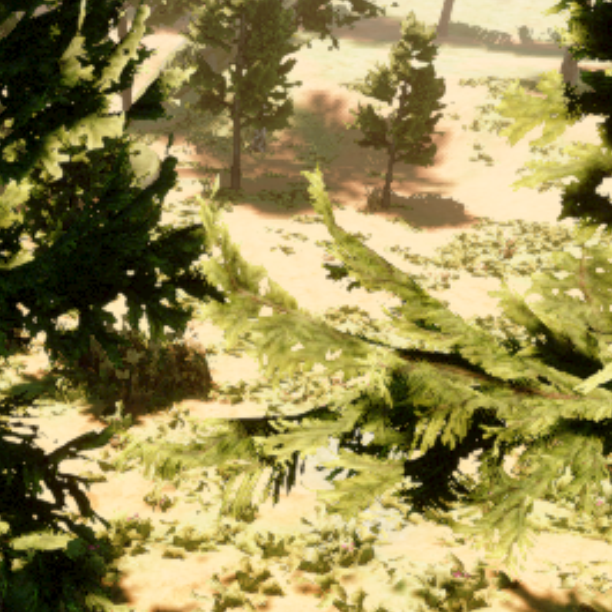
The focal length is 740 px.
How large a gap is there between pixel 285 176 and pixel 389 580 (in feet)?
76.9

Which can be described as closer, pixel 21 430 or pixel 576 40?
pixel 576 40

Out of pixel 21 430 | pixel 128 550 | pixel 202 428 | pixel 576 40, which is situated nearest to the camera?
pixel 202 428

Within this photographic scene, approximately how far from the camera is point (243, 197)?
2711 centimetres

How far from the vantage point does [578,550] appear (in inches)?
373

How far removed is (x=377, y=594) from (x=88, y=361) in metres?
7.89

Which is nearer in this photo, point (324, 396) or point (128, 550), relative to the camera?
point (128, 550)

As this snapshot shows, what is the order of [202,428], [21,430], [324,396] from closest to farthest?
[202,428], [21,430], [324,396]

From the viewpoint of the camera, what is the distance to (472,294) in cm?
1963

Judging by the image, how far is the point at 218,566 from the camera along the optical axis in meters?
8.47

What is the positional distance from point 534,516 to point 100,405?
7.13m

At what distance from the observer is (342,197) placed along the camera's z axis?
27972mm

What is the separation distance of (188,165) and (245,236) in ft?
30.5

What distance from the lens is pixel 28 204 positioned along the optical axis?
13.2 metres

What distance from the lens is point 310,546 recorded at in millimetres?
9346

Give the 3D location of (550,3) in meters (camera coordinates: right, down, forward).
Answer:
(16.60, -21.44, 56.89)

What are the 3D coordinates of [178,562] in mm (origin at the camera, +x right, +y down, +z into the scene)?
(-1541, 3012, 8481)

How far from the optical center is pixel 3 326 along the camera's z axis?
18.2 ft

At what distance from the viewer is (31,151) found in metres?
4.83

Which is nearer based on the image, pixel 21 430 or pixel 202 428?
pixel 202 428

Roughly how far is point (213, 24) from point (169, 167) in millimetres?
20916

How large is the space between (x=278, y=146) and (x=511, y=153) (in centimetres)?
997

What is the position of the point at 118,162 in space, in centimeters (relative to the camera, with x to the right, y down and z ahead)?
(-158, -118, 594)
